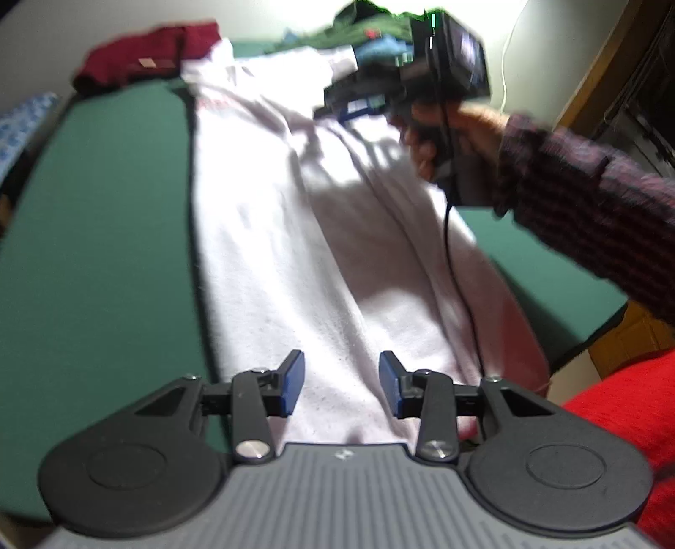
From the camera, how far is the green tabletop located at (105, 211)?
Close to 22.7 cm.
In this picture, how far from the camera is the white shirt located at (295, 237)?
Roughly 23.9 cm.
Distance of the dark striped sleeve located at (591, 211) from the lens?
17.7 cm or so.
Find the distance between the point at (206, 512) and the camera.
About 3.9 cm.
